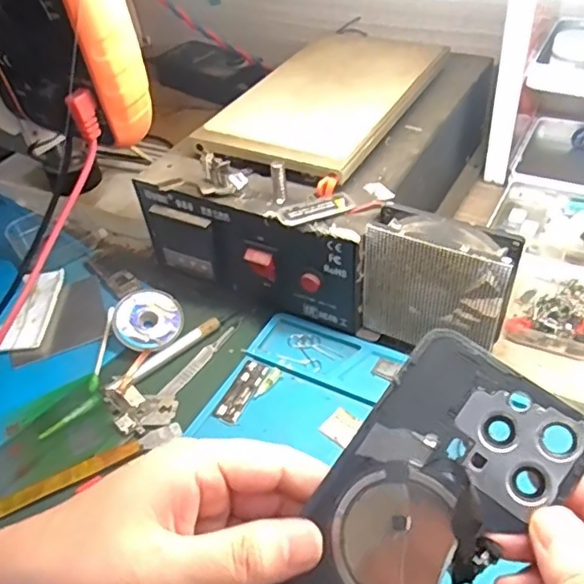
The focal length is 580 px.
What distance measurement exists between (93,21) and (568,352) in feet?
1.06

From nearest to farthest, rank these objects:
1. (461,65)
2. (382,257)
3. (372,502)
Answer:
(372,502)
(382,257)
(461,65)

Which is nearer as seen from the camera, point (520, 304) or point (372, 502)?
point (372, 502)

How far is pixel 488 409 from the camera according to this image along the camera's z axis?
0.23 meters

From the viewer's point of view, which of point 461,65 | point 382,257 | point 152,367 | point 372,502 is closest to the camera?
point 372,502

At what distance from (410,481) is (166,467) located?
0.313 ft

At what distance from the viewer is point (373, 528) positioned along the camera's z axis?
0.743 feet

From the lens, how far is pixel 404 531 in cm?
22.3

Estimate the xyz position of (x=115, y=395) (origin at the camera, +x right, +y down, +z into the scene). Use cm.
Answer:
(-10.8, 6.4, 35.6)

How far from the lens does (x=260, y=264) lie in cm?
36.6

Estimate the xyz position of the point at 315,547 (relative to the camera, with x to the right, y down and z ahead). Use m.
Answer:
(0.009, 0.095, 0.216)

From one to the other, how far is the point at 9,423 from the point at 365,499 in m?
0.24

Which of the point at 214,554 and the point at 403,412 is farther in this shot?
the point at 403,412

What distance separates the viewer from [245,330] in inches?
15.61

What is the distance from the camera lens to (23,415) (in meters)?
0.36

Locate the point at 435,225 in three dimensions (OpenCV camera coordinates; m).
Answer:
(0.079, -0.036, 0.319)

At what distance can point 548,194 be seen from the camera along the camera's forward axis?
477 mm

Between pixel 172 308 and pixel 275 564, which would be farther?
pixel 172 308

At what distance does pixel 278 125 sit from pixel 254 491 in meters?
0.25

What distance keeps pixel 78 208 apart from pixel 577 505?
0.44 meters

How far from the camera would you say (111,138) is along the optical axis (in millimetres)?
320

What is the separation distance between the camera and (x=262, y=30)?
650 mm

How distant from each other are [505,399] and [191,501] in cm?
12.8
